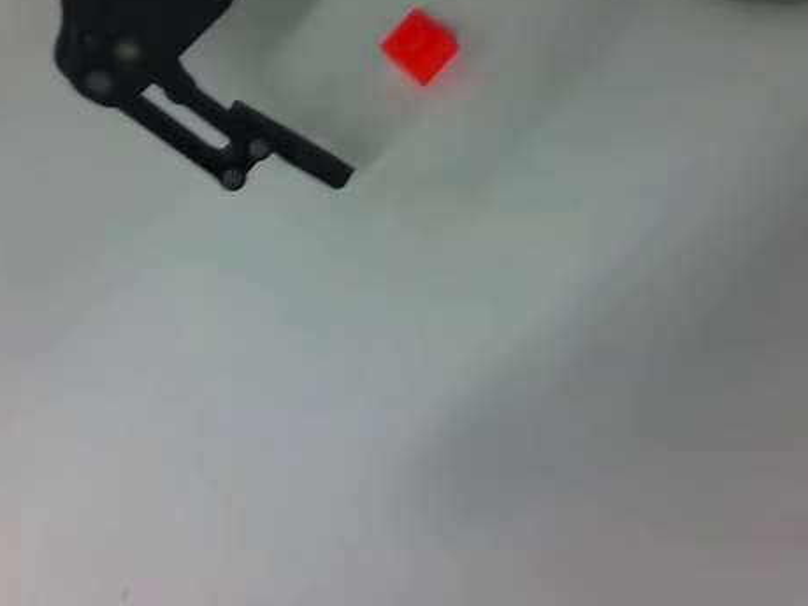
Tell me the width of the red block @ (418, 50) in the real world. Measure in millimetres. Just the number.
18
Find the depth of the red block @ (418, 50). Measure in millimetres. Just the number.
307
